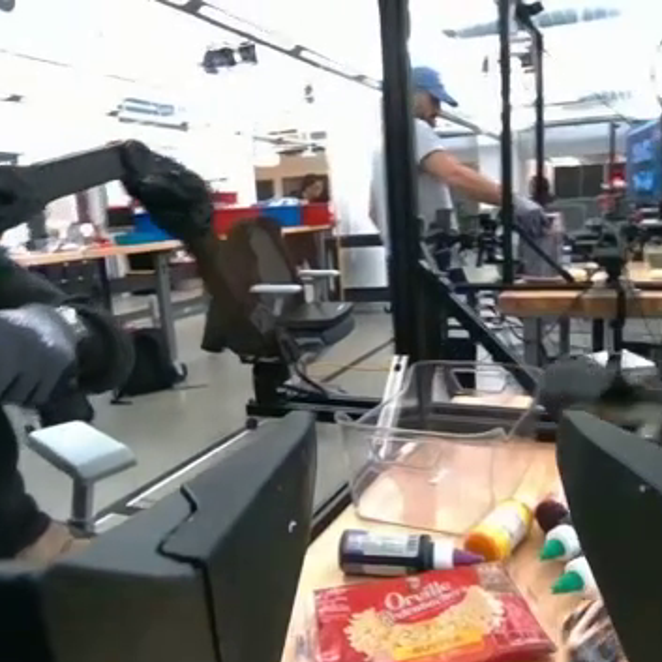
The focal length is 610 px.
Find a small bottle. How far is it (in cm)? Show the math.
Location: (376, 554)
Opposite edges: (339, 551), (482, 559)
Size in the image = √((482 - 339)² + (559 - 551)²) = 143 px
Real size ≈ 11.9 cm
Distance = focal length · real size / size in the image = 610 · 11.9 / 143 = 50.8 cm
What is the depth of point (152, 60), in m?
5.024
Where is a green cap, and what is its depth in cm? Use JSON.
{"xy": [571, 584], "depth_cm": 46.5}
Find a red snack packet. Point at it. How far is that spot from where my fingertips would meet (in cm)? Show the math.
Where the fingertips would meet: at (446, 437), depth ≈ 10.9 cm
Red snack packet: at (441, 621), depth ≈ 43.9 cm
Ahead = object depth - fingertip depth = 43.9 - 10.9 = 33.0 cm
Right of the fingertips ≈ 2.9 cm
Down from the fingertips ≈ 19.0 cm
Distance = √(ahead² + right² + down²) = √(33.0² + 2.9² + 19.0²) = 38.2 cm
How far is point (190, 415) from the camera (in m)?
3.528
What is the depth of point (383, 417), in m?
0.797
